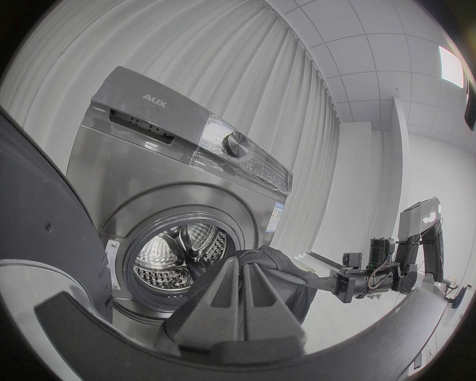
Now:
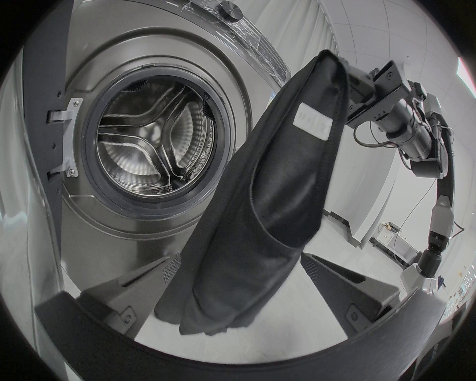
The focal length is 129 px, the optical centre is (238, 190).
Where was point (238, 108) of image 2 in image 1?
[246, 227]
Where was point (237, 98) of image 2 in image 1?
[245, 220]
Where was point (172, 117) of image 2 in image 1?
hidden
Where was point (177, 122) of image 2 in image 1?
hidden
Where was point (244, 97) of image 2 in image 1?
[251, 218]
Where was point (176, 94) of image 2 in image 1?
hidden
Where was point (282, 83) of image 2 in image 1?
[284, 191]
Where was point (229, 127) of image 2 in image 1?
[238, 244]
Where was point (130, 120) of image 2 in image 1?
hidden
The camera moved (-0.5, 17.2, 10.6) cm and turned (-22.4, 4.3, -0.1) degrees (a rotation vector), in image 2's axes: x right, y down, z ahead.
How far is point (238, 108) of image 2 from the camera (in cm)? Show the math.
Same point in image 1: (246, 227)
Lens distortion: too large to triangulate
Depth by eye ≈ 30.1 cm
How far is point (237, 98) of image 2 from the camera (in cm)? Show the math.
Same point in image 1: (245, 220)
Lens distortion: too large to triangulate
Depth by eye ≈ 28.2 cm
